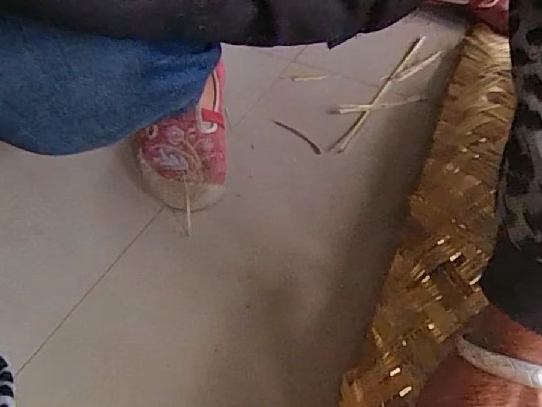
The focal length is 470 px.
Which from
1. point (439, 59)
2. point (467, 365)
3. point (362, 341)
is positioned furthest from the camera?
point (439, 59)

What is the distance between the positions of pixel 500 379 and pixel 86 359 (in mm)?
322

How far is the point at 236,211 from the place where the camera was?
51.2 cm

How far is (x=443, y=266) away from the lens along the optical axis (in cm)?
39.5

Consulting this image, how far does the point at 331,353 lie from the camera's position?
401 mm

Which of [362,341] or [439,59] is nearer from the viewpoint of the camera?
[362,341]

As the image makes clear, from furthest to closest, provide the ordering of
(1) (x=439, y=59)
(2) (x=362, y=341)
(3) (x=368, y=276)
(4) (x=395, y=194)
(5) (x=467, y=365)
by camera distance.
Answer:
1. (1) (x=439, y=59)
2. (4) (x=395, y=194)
3. (3) (x=368, y=276)
4. (2) (x=362, y=341)
5. (5) (x=467, y=365)

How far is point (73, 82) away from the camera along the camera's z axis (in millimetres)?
194

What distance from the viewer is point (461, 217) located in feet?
1.38

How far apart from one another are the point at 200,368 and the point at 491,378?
23.2cm

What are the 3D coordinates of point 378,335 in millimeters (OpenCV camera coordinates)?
(88, 108, 387)

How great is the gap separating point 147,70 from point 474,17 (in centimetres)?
65.4

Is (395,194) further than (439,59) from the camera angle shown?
No

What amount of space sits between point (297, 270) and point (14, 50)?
33.1 cm

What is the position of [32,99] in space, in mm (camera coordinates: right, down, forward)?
(-98, -43, 195)

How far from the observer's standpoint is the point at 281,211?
0.51m

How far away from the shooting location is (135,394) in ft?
1.28

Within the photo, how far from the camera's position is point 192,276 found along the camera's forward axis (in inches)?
17.95

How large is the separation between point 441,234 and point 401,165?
12.1cm

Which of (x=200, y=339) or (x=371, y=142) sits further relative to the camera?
(x=371, y=142)

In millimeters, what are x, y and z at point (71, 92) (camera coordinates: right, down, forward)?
(-84, -47, 198)

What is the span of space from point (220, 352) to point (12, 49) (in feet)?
0.98

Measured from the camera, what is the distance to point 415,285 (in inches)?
15.64
